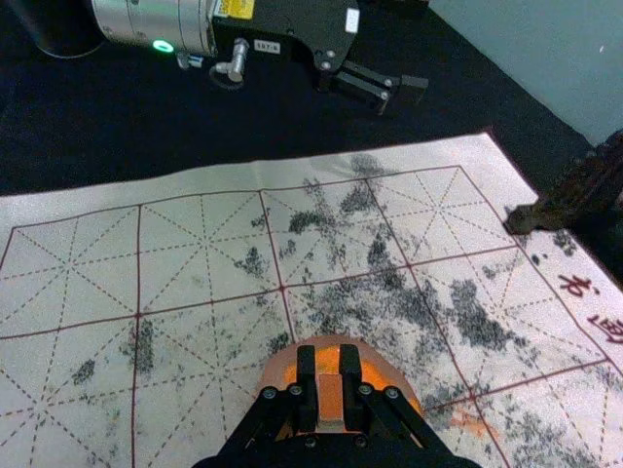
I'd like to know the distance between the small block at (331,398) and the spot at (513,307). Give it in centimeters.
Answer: 19 cm.
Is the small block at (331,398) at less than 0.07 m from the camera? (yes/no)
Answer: No.
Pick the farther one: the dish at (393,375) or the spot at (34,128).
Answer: The spot at (34,128).
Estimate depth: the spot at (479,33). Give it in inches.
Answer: 21 in.
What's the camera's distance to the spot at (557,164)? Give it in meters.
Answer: 0.38 m.
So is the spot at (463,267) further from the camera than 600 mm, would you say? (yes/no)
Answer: No.
